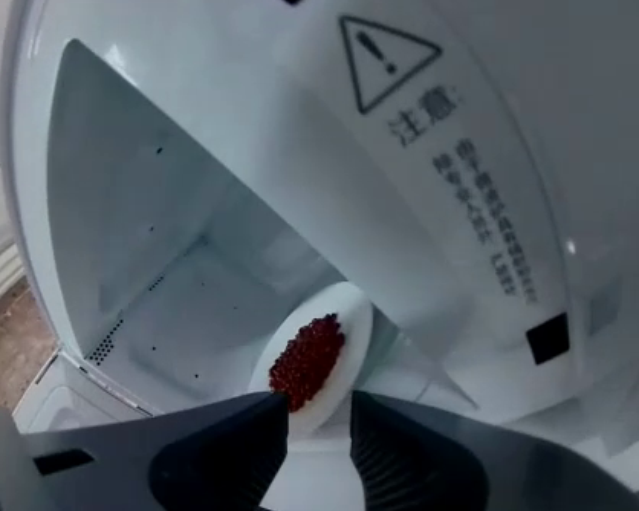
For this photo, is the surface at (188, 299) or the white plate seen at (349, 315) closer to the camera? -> the white plate seen at (349, 315)
